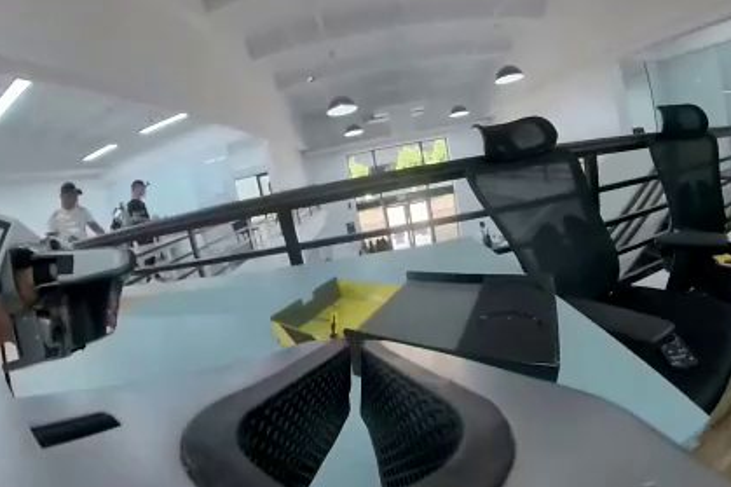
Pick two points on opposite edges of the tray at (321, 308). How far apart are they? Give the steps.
Physical size ~ 23.8 cm
Edges: (277, 334), (390, 283)
Size in pixels = sqrt((390 - 277)**2 + (334 - 283)**2) = 124 px
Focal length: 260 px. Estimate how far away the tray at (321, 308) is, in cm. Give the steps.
Distance = focal length * physical size / size in pixels = 260 * 23.8 / 124 = 49.9 cm
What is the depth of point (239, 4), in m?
2.96
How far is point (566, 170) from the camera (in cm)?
80.9
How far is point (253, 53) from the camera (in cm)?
407.9
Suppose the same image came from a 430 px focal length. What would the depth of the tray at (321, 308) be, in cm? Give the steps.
Distance = focal length * physical size / size in pixels = 430 * 23.8 / 124 = 82.5 cm
